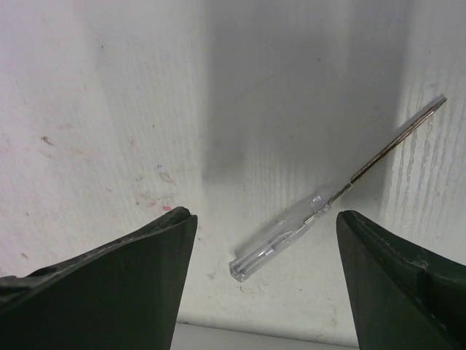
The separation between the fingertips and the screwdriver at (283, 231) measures 2.7 cm.
